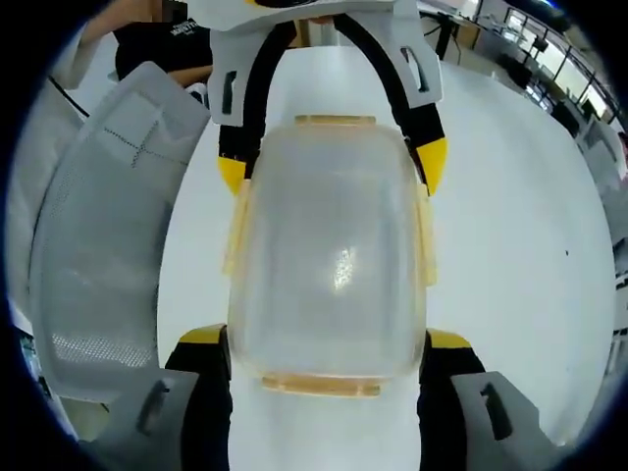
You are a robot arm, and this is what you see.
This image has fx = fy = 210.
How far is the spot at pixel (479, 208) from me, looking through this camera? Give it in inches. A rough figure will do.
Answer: Around 7 in
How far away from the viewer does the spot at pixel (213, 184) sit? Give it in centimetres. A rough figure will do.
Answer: Around 21 cm
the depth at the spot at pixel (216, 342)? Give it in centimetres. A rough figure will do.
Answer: Around 10 cm
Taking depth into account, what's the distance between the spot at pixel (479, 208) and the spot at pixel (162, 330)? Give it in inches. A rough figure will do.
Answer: Around 15 in
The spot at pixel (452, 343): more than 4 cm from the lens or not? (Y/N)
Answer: Y
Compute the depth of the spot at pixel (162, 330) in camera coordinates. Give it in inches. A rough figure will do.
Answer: Around 6 in
